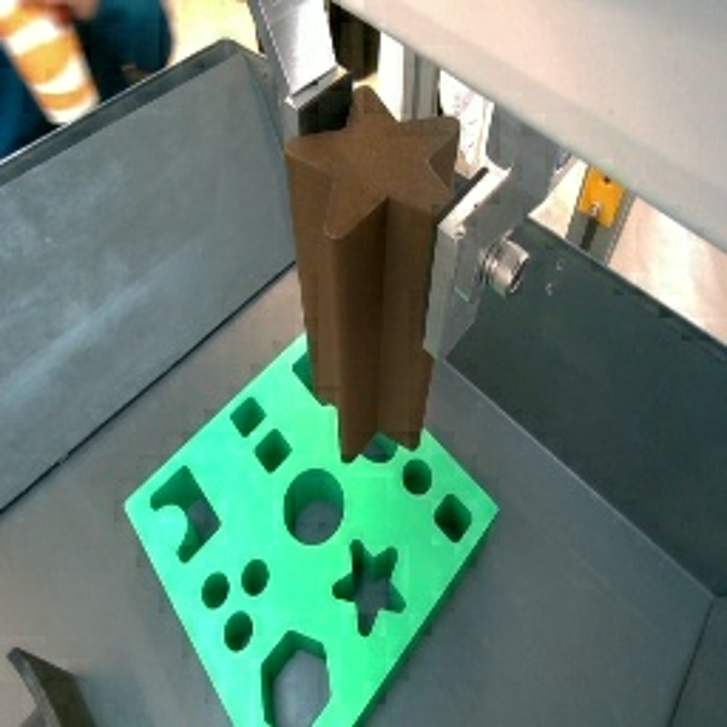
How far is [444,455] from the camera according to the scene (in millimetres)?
392

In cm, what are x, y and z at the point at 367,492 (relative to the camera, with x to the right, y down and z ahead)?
(1.1, 8.3, 37.9)

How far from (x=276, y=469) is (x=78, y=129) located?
36.0 cm

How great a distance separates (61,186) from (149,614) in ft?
1.121

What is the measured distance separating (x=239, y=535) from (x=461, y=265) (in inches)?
12.02

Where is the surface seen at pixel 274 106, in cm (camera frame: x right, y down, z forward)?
(-10.3, -24.4, 55.9)

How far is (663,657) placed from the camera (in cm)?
35.5

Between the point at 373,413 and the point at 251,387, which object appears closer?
the point at 373,413

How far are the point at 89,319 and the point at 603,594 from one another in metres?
0.539

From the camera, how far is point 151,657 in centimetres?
36.7

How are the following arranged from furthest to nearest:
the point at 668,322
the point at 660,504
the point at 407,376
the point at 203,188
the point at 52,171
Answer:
the point at 203,188, the point at 52,171, the point at 660,504, the point at 668,322, the point at 407,376

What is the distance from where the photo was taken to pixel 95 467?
1.485 ft

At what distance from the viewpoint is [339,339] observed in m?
0.137

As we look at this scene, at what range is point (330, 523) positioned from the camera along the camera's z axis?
1.355ft

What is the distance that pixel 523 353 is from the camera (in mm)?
427

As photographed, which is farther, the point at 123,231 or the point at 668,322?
the point at 123,231

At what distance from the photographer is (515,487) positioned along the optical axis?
42.9cm

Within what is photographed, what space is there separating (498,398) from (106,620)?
0.403 metres

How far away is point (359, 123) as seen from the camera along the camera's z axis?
0.139 metres

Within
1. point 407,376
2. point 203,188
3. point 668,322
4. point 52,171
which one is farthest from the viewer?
point 203,188

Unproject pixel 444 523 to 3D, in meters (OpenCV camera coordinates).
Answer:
(0.081, 0.110, 0.403)

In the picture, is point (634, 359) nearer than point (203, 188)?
Yes

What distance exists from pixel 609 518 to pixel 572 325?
0.146 m
